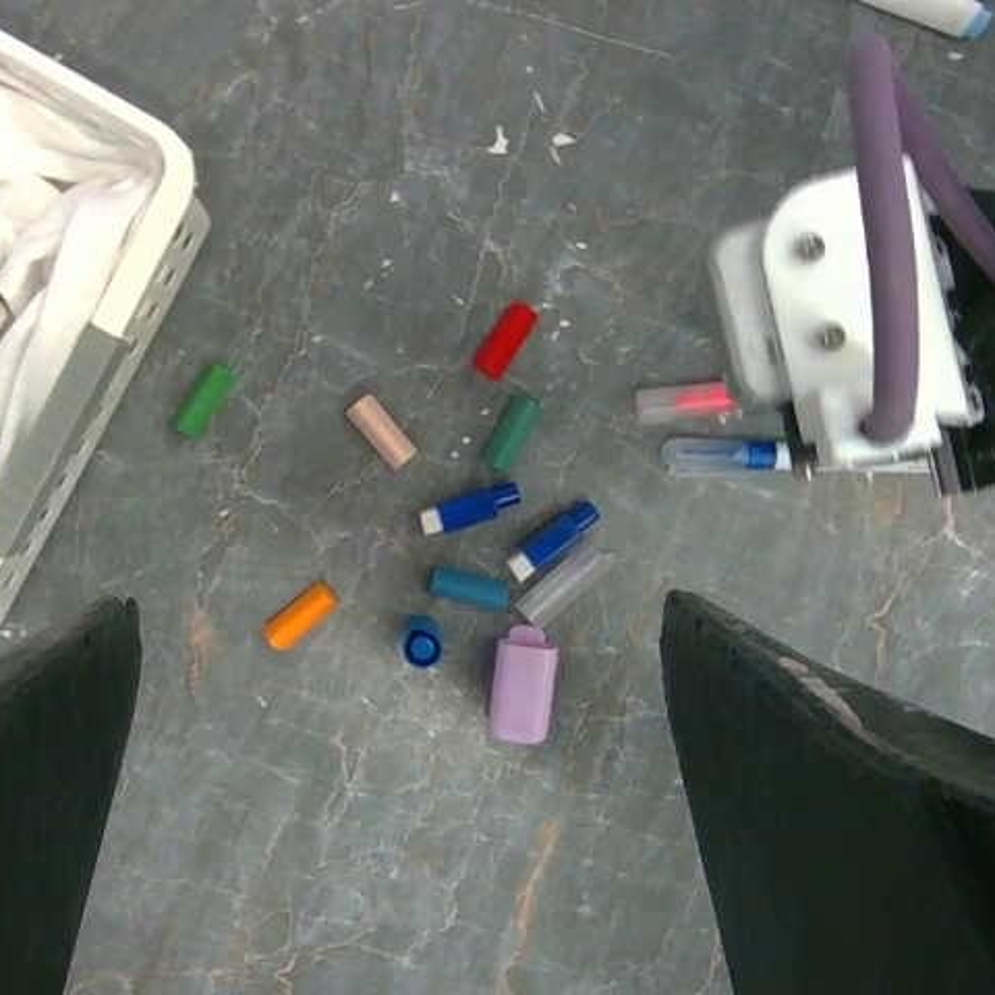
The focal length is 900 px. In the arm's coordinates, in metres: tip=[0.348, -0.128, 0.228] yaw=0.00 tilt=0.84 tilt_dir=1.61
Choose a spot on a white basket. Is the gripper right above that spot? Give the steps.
White basket: pixel (48, 461)
Where the gripper would land: (423, 526)
Error right in the image ≈ -0.116 m
Error up in the image ≈ 0.026 m
Image right, in the arm's axes = (cos(yaw), sin(yaw)) = (cos(0.00), sin(0.00)) = (1.000, 0.000)
Image up, in the arm's axes = (-sin(yaw), cos(yaw)) = (0.000, 1.000)
Move = error right × image right + error up × image up = -0.116 × (1.000, 0.000) + 0.026 × (0.000, 1.000) = (-0.116, 0.026) m
Target = tip + move = (0.348, -0.128) + (-0.116, 0.026) = (0.232, -0.102) m
Distance to move = √((-0.116)² + 0.026²) = 0.119 m
Lined up (within 0.02 m)? 0.119 ≥ 0.02, so no
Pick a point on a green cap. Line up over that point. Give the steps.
Green cap: pixel (519, 419)
Where the gripper would land: (423, 526)
Error right in the image ≈ 0.038 m
Error up in the image ≈ 0.041 m
Image right, in the arm's axes = (cos(yaw), sin(yaw)) = (cos(0.00), sin(0.00)) = (1.000, 0.000)
Image up, in the arm's axes = (-sin(yaw), cos(yaw)) = (0.000, 1.000)
Move = error right × image right + error up × image up = 0.038 × (1.000, 0.000) + 0.041 × (0.000, 1.000) = (0.038, 0.041) m
Target = tip + move = (0.348, -0.128) + (0.038, 0.041) = (0.386, -0.087) m
Distance to move = √(0.038² + 0.041²) = 0.056 m
Lined up already (within 0.02 m)? 0.056 ≥ 0.02, so no
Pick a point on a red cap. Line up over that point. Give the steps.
Red cap: pixel (519, 320)
Where the gripper would land: (423, 526)
Error right in the image ≈ 0.038 m
Error up in the image ≈ 0.080 m
Image right, in the arm's axes = (cos(yaw), sin(yaw)) = (cos(0.00), sin(0.00)) = (1.000, 0.000)
Image up, in the arm's axes = (-sin(yaw), cos(yaw)) = (0.000, 1.000)
Move = error right × image right + error up × image up = 0.038 × (1.000, 0.000) + 0.080 × (0.000, 1.000) = (0.038, 0.080) m
Target = tip + move = (0.348, -0.128) + (0.038, 0.080) = (0.386, -0.048) m
Distance to move = √(0.038² + 0.080²) = 0.089 m
Lined up already (within 0.02 m)? 0.089 ≥ 0.02, so no
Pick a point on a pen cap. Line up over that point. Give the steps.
Pen cap: pixel (585, 564)
Where the gripper would land: (423, 526)
Error right in the image ≈ 0.064 m
Error up in the image ≈ -0.017 m
Image right, in the arm's axes = (cos(yaw), sin(yaw)) = (cos(0.00), sin(0.00)) = (1.000, 0.000)
Image up, in the arm's axes = (-sin(yaw), cos(yaw)) = (0.000, 1.000)
Move = error right × image right + error up × image up = 0.064 × (1.000, 0.000) + (-0.017) × (0.000, 1.000) = (0.064, -0.017) m
Target = tip + move = (0.348, -0.128) + (0.064, -0.017) = (0.412, -0.145) m
Distance to move = √(0.064² + (-0.017)²) = 0.066 m
Lined up already (within 0.02 m)? 0.066 ≥ 0.02, so no
